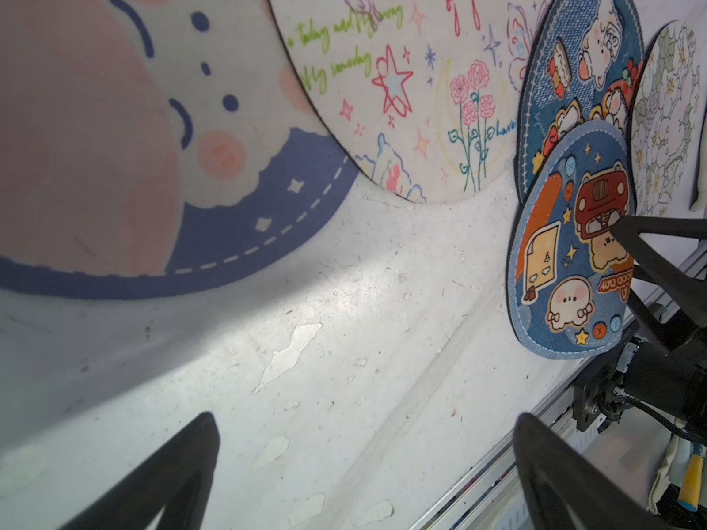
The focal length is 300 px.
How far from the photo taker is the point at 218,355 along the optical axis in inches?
4.86

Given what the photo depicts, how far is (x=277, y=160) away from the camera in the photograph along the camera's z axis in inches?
4.62

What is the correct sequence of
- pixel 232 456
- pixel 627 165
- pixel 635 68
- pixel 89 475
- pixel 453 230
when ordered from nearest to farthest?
pixel 89 475 → pixel 232 456 → pixel 453 230 → pixel 635 68 → pixel 627 165

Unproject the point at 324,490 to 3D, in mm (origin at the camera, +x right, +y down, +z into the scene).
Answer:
(-15, 115, 165)

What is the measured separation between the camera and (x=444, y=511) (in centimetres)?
22.8

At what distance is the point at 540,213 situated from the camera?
203mm

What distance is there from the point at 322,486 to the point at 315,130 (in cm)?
16.9

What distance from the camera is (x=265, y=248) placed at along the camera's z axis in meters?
0.122

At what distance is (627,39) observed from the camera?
0.691ft

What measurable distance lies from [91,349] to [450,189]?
0.539 ft

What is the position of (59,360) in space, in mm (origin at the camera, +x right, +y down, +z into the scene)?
(-93, 28, 101)

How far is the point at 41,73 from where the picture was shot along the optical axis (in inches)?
3.36

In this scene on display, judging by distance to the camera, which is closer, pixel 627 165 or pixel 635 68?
pixel 635 68

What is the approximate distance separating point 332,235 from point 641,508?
4.69 inches

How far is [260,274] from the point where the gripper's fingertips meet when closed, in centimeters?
6.9

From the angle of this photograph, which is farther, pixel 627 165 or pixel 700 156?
pixel 700 156

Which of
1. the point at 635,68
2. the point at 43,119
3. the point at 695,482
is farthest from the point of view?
the point at 695,482

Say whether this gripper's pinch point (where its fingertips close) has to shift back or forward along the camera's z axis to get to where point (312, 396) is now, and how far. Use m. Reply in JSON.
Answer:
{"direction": "forward", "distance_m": 0.053}

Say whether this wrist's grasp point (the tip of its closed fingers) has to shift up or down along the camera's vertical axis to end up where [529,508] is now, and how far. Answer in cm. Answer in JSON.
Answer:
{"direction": "down", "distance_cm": 1.8}

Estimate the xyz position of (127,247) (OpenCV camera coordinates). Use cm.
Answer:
(-7.3, -0.6, 10.2)

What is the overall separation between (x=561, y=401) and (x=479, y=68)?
303 mm

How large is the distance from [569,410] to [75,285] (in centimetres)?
40.4

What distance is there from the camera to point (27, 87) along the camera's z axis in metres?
0.085

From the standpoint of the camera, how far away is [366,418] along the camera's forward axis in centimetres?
16.8

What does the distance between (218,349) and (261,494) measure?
7.7 centimetres

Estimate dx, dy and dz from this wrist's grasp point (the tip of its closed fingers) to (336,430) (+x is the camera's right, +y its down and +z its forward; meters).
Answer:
(-0.015, 0.033, 0.065)

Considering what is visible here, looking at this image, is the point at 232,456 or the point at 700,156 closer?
the point at 232,456
